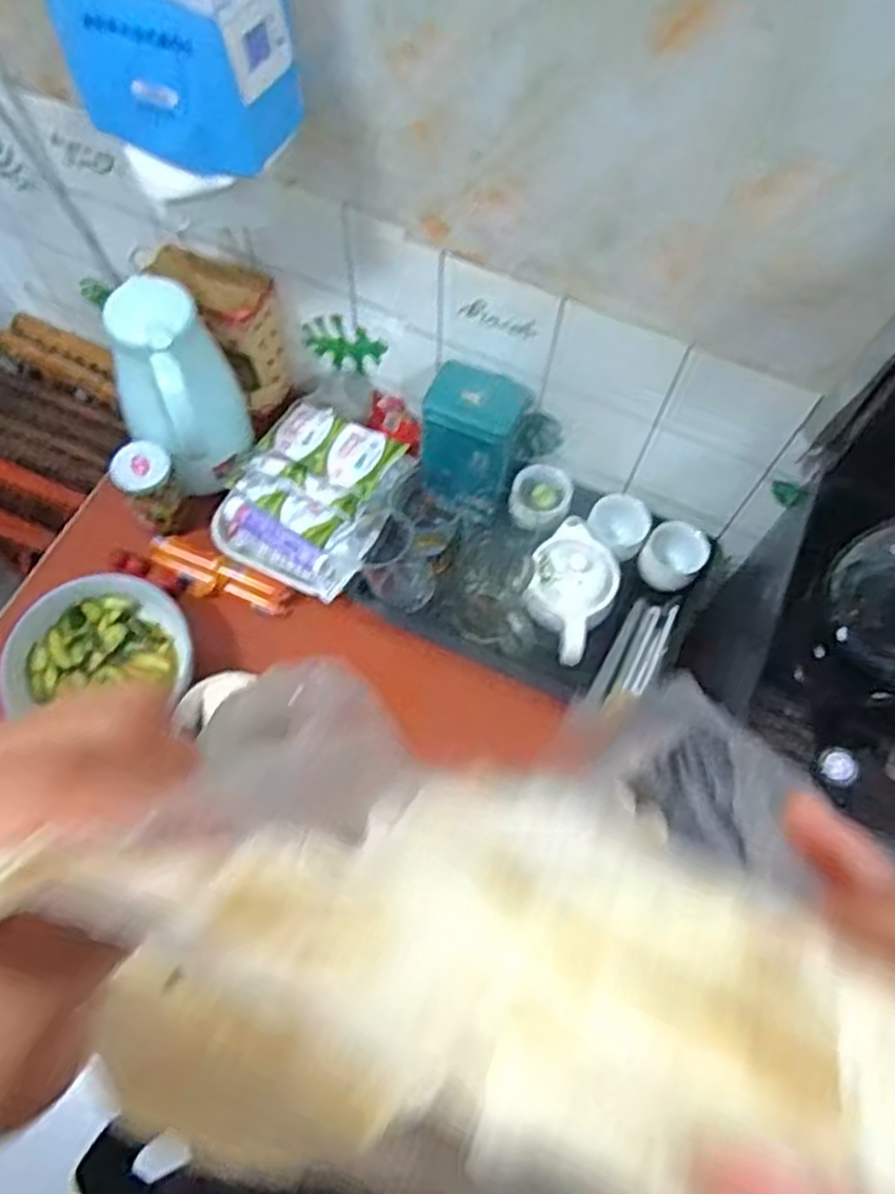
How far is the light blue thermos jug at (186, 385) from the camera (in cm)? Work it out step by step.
Edge pixels: (121, 283), (223, 488)
True size ≈ 24.1 cm
Apparent size = √((223 - 121)² + (488 - 283)²) = 229 px
Focal length ≈ 820 px
Depth = focal length × true size / apparent size = 820 × 24.1 / 229 = 86.3 cm
